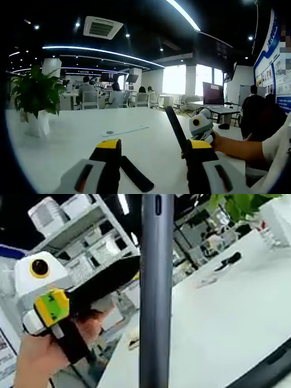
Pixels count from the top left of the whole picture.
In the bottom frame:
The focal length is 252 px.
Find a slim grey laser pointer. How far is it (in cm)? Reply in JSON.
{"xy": [156, 256], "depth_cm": 9.9}
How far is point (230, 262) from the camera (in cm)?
99.3
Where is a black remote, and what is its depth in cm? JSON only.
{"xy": [285, 357], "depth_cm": 19.5}
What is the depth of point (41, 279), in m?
0.29
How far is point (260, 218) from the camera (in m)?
0.69
